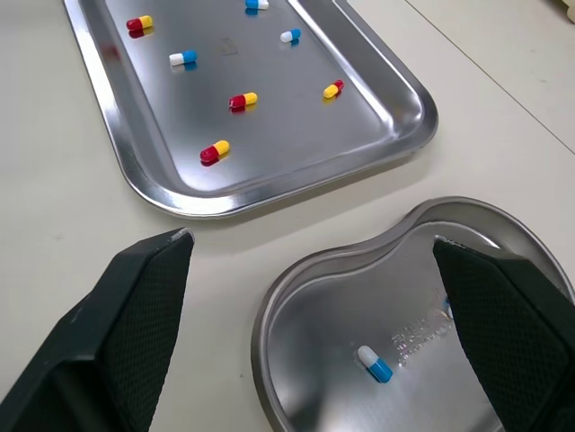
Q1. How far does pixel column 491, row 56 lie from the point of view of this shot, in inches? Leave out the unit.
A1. 13.0

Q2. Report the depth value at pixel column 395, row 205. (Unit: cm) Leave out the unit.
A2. 22.1

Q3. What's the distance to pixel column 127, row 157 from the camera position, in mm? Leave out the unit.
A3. 184

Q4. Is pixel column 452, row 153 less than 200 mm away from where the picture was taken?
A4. no

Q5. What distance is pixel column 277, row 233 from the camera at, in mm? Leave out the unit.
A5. 199

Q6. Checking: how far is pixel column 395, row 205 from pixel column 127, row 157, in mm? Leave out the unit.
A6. 159

